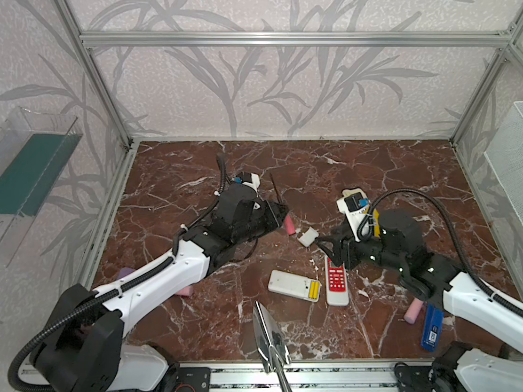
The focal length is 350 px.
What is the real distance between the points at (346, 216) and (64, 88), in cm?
82.4
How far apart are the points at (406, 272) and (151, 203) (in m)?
0.78
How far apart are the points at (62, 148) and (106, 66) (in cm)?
43.2
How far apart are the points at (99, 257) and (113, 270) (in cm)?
7.9
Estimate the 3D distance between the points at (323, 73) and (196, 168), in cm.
52.0
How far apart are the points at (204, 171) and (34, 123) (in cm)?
49.4
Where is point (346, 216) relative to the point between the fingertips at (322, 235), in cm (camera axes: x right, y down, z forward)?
3.8, -5.4, -8.4
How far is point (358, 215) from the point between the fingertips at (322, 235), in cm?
12.1
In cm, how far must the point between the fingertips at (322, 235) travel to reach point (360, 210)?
13.3
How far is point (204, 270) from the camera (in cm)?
59.0
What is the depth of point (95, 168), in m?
1.11
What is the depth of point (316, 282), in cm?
90.4
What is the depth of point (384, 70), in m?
1.08
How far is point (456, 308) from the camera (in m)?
0.55
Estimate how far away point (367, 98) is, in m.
1.17
